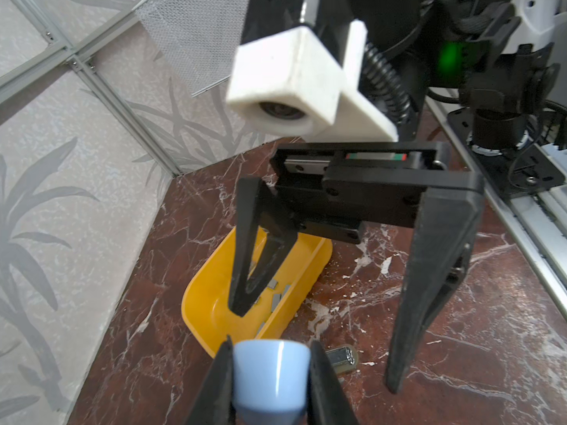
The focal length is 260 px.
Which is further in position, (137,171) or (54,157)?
(137,171)

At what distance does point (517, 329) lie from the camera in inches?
11.24

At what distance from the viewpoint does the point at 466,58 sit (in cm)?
18.5

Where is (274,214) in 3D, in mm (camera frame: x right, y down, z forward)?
(-6, 1, 178)

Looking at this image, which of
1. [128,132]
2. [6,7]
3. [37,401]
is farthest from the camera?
[128,132]

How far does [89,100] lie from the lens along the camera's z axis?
653 millimetres

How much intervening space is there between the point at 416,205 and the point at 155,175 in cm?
83.2

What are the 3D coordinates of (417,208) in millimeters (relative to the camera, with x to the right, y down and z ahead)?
(65, -2, 130)

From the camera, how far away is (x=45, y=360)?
1.510 ft

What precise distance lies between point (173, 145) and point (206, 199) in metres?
0.27

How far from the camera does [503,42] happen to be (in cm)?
18.9

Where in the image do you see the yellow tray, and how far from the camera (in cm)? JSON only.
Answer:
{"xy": [200, 298], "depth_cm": 42.9}

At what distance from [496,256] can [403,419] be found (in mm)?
210

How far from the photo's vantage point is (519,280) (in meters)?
0.31

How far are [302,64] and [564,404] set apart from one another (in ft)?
1.17

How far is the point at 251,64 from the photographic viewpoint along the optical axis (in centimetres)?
8.3

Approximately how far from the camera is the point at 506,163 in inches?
14.94

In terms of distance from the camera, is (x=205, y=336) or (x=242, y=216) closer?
(x=242, y=216)
